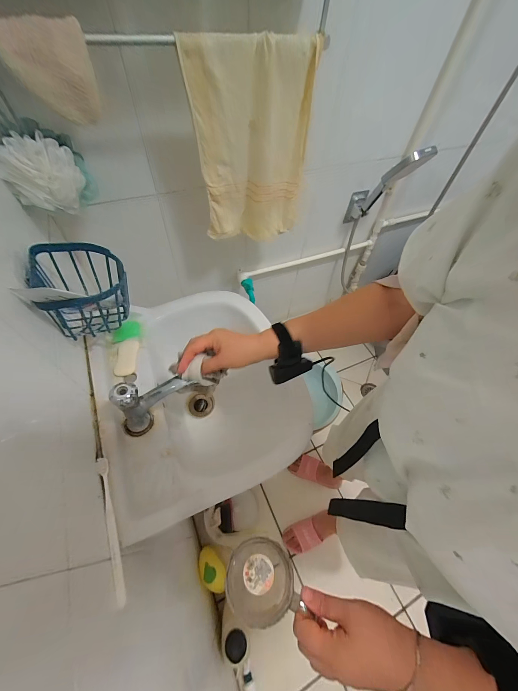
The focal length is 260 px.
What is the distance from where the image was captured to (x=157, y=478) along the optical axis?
42.6 centimetres

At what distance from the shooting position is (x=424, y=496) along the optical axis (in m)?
0.250

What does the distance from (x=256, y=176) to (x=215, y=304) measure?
353 mm

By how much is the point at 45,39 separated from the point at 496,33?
3.380 ft

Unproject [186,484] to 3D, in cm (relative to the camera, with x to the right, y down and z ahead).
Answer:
(-11.9, 22.8, 43.0)

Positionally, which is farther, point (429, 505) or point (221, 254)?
point (221, 254)

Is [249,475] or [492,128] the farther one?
[492,128]

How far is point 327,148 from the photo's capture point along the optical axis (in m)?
0.758

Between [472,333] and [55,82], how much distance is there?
2.007 feet

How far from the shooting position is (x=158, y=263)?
2.829 feet

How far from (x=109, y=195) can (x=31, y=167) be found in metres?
0.219

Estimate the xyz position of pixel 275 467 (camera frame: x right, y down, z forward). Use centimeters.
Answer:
(2.9, 21.7, 46.7)

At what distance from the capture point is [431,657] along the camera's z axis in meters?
0.238

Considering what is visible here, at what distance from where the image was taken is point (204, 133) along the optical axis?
1.779ft

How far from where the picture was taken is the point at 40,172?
0.428 metres

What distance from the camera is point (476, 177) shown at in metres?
0.813

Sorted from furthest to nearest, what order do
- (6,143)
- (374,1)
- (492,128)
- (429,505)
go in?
(492,128) → (374,1) → (6,143) → (429,505)

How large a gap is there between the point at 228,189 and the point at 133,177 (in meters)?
0.227

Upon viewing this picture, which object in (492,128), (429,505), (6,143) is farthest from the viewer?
(492,128)

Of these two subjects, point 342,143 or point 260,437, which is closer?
point 260,437

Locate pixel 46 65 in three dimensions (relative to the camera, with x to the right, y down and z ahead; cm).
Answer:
(-29.3, -38.8, 36.2)

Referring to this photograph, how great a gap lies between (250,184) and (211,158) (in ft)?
0.387

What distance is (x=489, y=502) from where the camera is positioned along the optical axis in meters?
0.199
